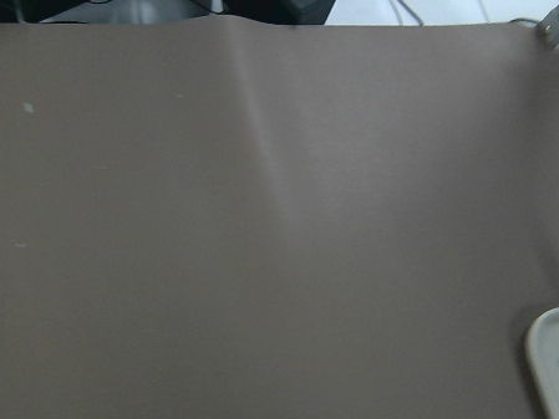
pixel (313, 70) depth (from camera) = 49.5 centimeters
pixel (275, 165) depth (from camera) = 45.6 centimeters
pixel (105, 73) depth (from camera) = 47.4 centimeters
pixel (436, 62) depth (from camera) = 51.0 centimeters
pixel (435, 342) depth (from camera) = 41.0 centimeters
